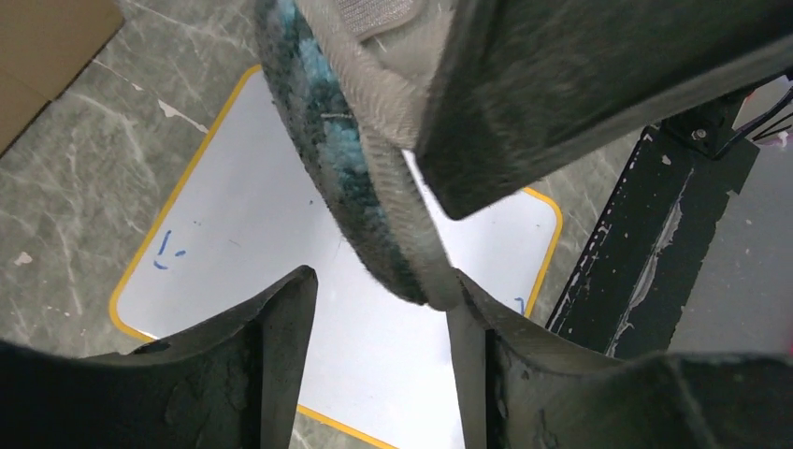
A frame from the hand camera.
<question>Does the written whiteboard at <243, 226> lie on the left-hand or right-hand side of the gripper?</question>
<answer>Left.</answer>
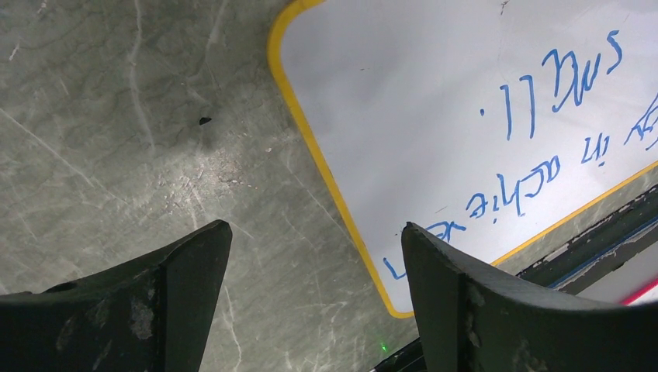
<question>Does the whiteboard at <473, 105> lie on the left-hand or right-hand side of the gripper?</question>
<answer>Right.</answer>
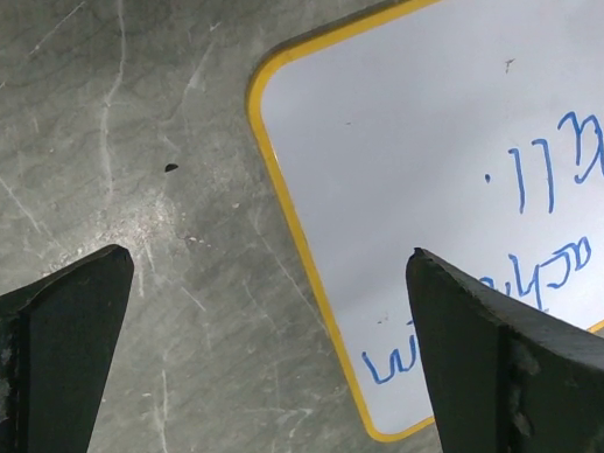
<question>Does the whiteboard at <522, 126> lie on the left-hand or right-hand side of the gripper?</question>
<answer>Right.</answer>
